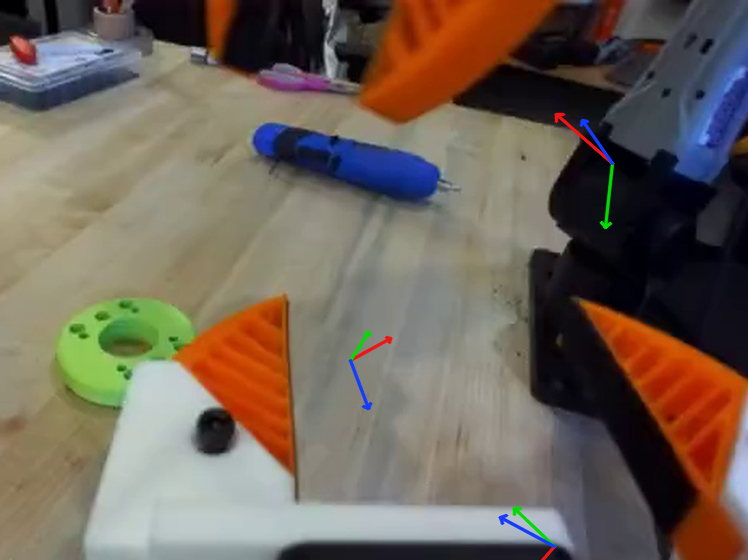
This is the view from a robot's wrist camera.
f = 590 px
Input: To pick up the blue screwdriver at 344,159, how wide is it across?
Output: ~4.3cm
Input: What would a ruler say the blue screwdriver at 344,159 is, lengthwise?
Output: ~20.8cm
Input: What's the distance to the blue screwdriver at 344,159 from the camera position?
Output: ~61.1cm
